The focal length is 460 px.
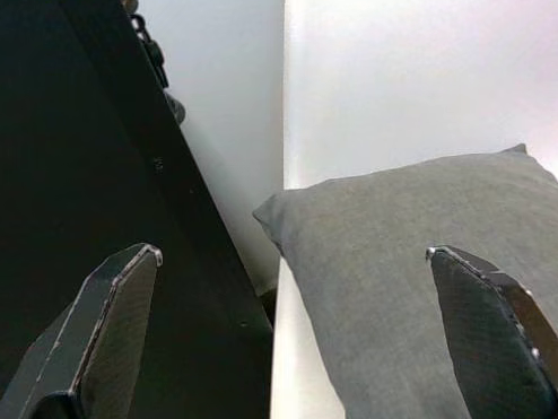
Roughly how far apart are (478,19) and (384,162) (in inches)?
5.29

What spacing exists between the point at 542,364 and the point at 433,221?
252 millimetres

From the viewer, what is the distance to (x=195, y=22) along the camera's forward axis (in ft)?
1.867

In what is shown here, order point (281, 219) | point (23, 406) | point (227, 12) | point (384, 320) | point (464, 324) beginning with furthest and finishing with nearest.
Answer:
point (227, 12) > point (281, 219) > point (384, 320) > point (464, 324) > point (23, 406)

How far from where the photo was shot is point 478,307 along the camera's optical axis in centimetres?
9.1

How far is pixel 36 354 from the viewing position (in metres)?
0.072

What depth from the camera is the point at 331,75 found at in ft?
1.258

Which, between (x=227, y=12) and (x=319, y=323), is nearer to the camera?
(x=319, y=323)

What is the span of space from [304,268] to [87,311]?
0.821 feet

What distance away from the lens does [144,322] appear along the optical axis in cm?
9.9

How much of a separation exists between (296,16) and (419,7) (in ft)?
0.323

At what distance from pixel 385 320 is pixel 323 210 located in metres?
0.109

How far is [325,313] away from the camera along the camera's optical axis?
0.291m

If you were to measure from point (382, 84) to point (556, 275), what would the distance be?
7.87 inches

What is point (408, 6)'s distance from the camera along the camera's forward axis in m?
0.367

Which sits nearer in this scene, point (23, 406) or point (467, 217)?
point (23, 406)

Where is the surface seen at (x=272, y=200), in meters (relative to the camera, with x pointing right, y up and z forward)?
(-0.005, 0.008, 0.383)

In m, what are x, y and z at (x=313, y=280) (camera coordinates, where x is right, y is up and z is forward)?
(0.023, -0.047, 0.310)

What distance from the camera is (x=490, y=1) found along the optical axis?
0.364m

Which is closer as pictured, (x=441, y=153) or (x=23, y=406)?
(x=23, y=406)

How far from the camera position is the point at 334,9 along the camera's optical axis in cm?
36.9

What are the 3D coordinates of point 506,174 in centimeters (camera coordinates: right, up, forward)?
(17.5, 2.7, 35.8)

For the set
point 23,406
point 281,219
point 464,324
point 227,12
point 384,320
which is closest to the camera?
point 23,406
